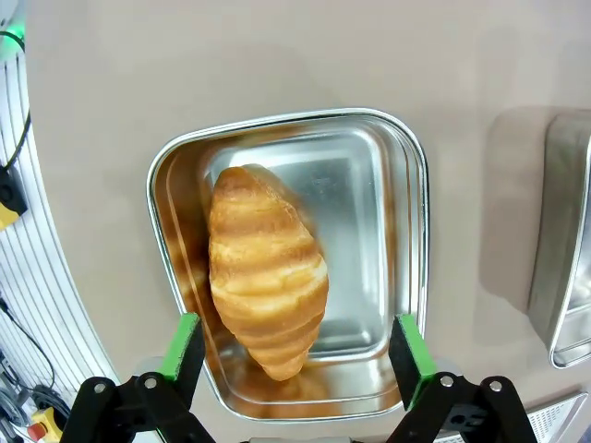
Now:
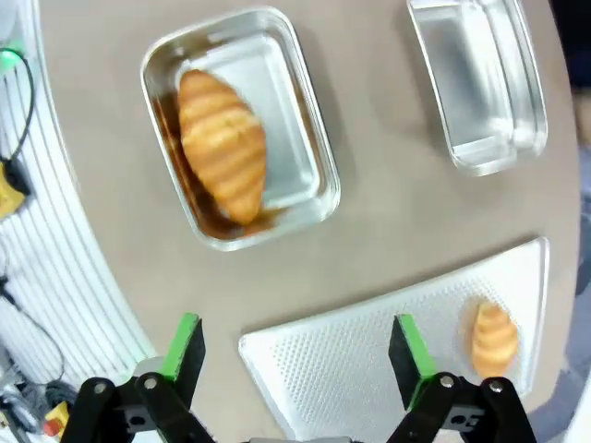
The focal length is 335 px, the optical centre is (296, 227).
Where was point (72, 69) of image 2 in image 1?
[61, 108]
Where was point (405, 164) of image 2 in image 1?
[491, 328]
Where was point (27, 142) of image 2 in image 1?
[25, 149]
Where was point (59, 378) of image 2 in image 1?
[49, 386]
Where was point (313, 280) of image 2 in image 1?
[345, 421]
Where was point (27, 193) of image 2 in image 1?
[22, 210]
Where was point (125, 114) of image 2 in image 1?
[130, 198]
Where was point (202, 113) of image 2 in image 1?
[246, 262]
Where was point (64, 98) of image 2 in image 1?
[50, 147]
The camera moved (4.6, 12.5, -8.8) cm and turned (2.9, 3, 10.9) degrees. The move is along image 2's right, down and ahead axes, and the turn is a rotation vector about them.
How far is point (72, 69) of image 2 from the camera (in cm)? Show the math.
In image 1: (61, 108)
Lens distortion: too large to triangulate
Depth ≈ 26.9 cm
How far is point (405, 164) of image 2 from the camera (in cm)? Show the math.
In image 1: (491, 328)
Lens distortion: too large to triangulate
Depth ≈ 31.8 cm
